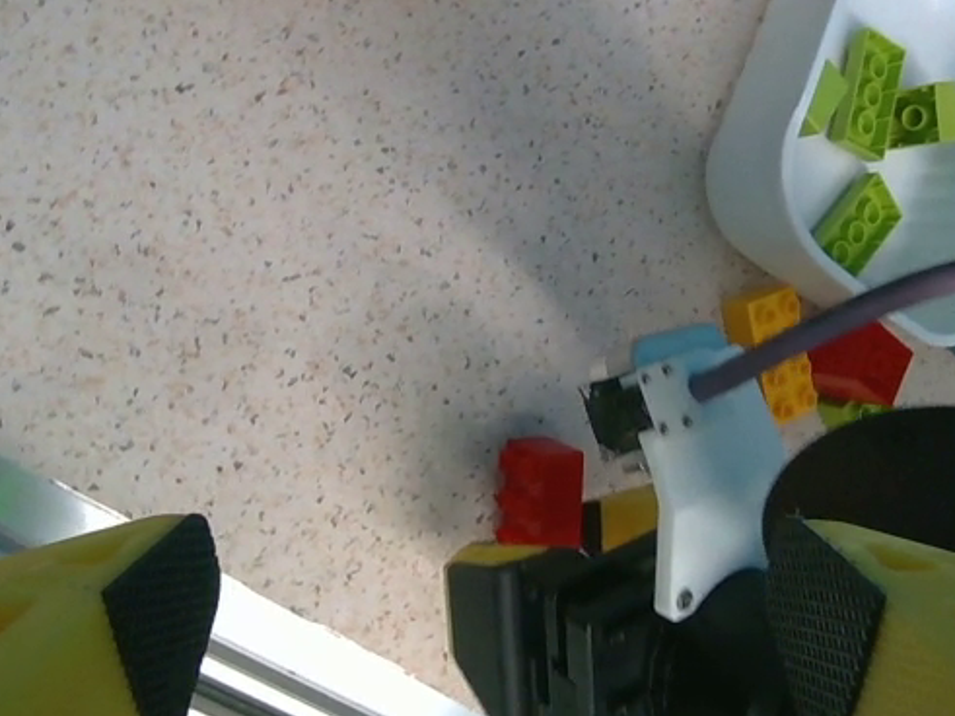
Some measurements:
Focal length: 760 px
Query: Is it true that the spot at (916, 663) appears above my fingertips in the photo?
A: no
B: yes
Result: A
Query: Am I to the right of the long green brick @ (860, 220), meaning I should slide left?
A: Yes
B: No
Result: B
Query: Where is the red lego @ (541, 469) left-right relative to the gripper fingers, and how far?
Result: Right: 1.9 centimeters.
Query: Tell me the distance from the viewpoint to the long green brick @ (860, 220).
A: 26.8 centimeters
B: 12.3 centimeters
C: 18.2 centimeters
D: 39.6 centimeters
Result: D
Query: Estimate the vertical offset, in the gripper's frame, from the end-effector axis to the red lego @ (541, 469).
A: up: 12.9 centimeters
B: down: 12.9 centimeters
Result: B
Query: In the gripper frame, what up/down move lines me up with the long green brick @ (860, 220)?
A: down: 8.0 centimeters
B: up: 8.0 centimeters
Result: A
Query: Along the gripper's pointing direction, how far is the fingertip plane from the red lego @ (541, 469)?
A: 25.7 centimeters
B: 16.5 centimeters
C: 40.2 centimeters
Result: B
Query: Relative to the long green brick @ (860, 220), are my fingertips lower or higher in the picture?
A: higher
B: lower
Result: B
